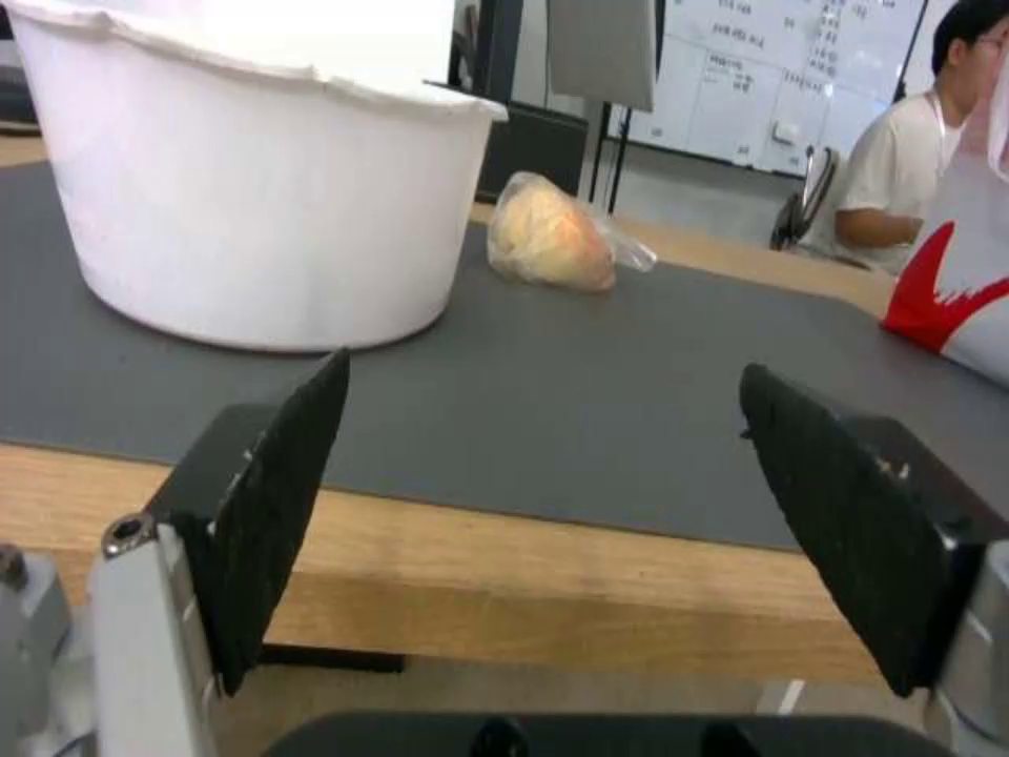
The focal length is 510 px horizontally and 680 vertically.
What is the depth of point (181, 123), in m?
0.175
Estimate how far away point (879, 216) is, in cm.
180.3
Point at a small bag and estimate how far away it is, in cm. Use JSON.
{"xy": [552, 248], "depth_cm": 37.0}
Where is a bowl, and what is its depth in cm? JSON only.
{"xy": [264, 200], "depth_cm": 19.0}
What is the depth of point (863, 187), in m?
1.863
